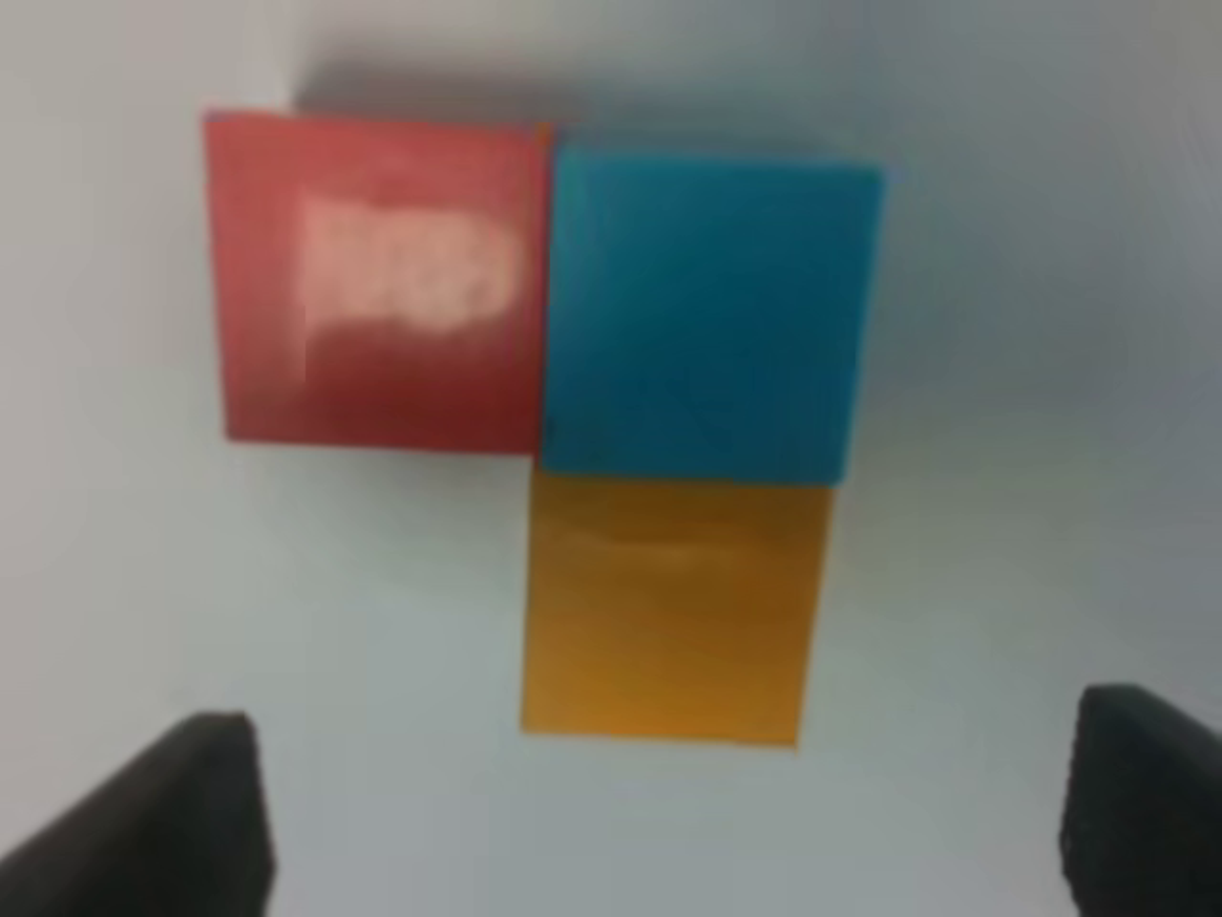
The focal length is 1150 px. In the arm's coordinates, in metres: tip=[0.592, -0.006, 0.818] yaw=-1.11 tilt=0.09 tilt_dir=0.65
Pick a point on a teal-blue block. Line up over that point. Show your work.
Teal-blue block: at (705, 316)
Spot straight below the gripper: (645, 608)
Gap right in the image: about 0.007 m
Gap up in the image: about 0.041 m
Image right, in the arm's axes = (cos(yaw), sin(yaw)) = (cos(-1.11), sin(-1.11)) = (0.445, -0.896)
Image up, in the arm's axes = (-sin(yaw), cos(yaw)) = (0.896, 0.445)
Move = gap right * image right + gap up * image up = 0.007 * (0.445, -0.896) + 0.041 * (0.896, 0.445) = (0.040, 0.012) m
New position = tip + move = (0.592, -0.006) + (0.040, 0.012) = (0.632, 0.006) m
Distance to move = sqrt(0.040^2 + 0.012^2) = 0.042 m
Lined up before moving (within 0.02 m)? 0.042 >= 0.02, so no
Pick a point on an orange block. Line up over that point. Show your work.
Orange block: at (667, 602)
Spot straight below the gripper: (645, 608)
Gap right in the image: about 0.003 m
Gap up in the image: about 0.001 m
Image right, in the arm's axes = (cos(yaw), sin(yaw)) = (cos(-1.11), sin(-1.11)) = (0.445, -0.896)
Image up, in the arm's axes = (-sin(yaw), cos(yaw)) = (0.896, 0.445)
Move = gap right * image right + gap up * image up = 0.003 * (0.445, -0.896) + 0.001 * (0.896, 0.445) = (0.002, -0.002) m
New position = tip + move = (0.592, -0.006) + (0.002, -0.002) = (0.594, -0.008) m
Distance to move = sqrt(0.002^2 + (-0.002)^2) = 0.003 m
Lined up before moving (within 0.02 m)? 0.003 < 0.02, so yes
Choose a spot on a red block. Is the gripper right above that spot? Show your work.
Red block: at (384, 277)
Spot straight below the gripper: (645, 608)
Gap right in the image: about -0.032 m
Gap up in the image: about 0.045 m
Image right, in the arm's axes = (cos(yaw), sin(yaw)) = (cos(-1.11), sin(-1.11)) = (0.445, -0.896)
Image up, in the arm's axes = (-sin(yaw), cos(yaw)) = (0.896, 0.445)
Move = gap right * image right + gap up * image up = -0.032 * (0.445, -0.896) + 0.045 * (0.896, 0.445) = (0.026, 0.049) m
New position = tip + move = (0.592, -0.006) + (0.026, 0.049) = (0.618, 0.043) m
Distance to move = sqrt(0.026^2 + 0.049^2) = 0.055 m
Lined up (within 0.02 m)? 0.055 >= 0.02, so no
